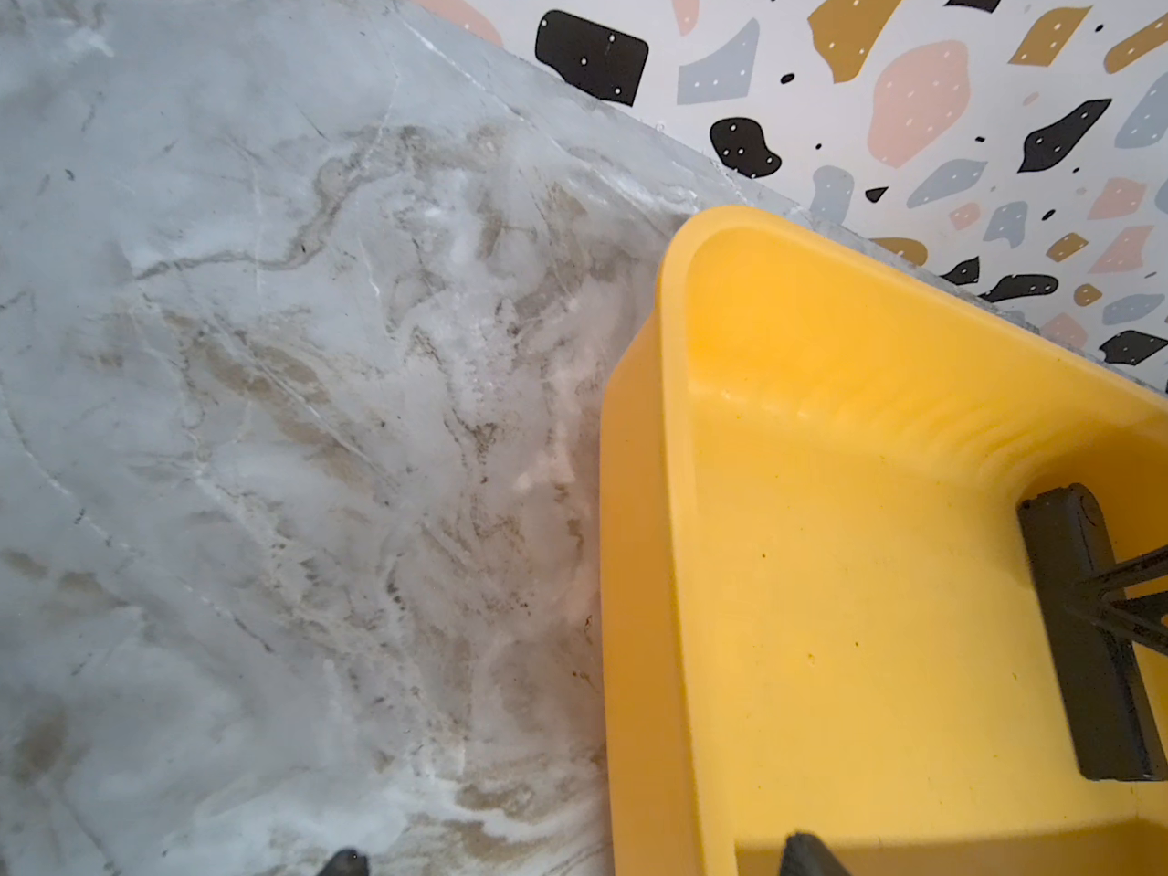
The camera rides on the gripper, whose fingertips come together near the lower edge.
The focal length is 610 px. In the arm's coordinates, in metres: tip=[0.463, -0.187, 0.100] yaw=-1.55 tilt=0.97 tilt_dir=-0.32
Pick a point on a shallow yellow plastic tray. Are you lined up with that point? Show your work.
Shallow yellow plastic tray: at (835, 423)
Spot straight below the gripper: (427, 851)
Offset right in the picture ≈ 0.163 m
Offset up in the picture ≈ 0.158 m
Picture right, in the arm's axes = (cos(yaw), sin(yaw)) = (cos(-1.55), sin(-1.55)) = (0.021, -1.000)
Picture up, in the arm's axes = (-sin(yaw), cos(yaw)) = (1.000, 0.021)
Move = offset right · picture right + offset up · picture up = 0.163 · (0.021, -1.000) + 0.158 · (1.000, 0.021) = (0.161, -0.160) m
Target = tip + move = (0.463, -0.187) + (0.161, -0.160) = (0.624, -0.347) m
Length of the move = √(0.161² + (-0.160)²) = 0.227 m
Lined up (within 0.02 m)? 0.227 ≥ 0.02, so no
